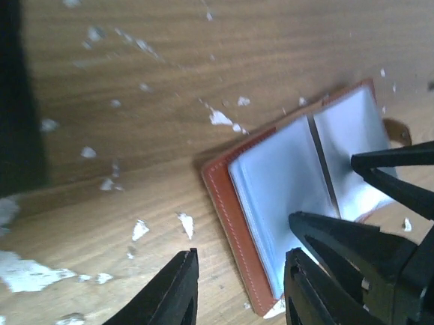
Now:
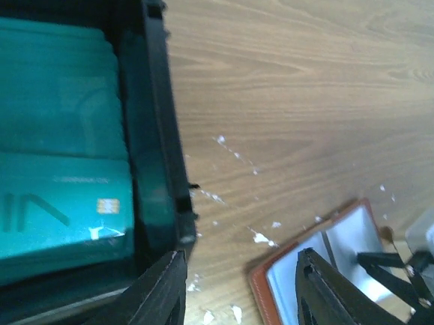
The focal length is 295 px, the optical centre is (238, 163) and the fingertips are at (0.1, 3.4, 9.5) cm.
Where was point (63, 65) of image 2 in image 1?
out of view
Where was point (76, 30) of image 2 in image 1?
out of view
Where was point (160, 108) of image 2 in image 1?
out of view
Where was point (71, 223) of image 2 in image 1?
out of view
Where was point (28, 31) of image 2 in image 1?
out of view
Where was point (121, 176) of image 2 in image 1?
out of view
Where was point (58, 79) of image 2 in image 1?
out of view
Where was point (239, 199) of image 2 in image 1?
[184, 55]
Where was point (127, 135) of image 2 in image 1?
out of view
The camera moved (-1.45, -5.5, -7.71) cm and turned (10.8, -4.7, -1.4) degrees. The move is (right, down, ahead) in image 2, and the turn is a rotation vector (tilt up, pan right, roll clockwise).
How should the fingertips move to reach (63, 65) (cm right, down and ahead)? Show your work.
Same point in image 1: out of view, so can't triangulate
Depth by eye: about 16.8 cm
Right of the camera: about -10.1 cm
Down from the camera: about -5.7 cm
From the fingertips = (right, down, depth) - fingertips = (-10.1, -5.7, 16.8) - (0.1, 3.4, 9.5) = (-10.2, -9.1, 7.3) cm
Between the fingers? no
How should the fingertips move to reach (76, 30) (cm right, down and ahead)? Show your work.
Same point in image 1: out of view, so can't triangulate
Depth by eye: about 17.5 cm
Right of the camera: about -9.8 cm
Down from the camera: about -8.0 cm
From the fingertips = (right, down, depth) - fingertips = (-9.8, -8.0, 17.5) - (0.1, 3.4, 9.5) = (-9.9, -11.4, 8.0) cm
Between the fingers? no
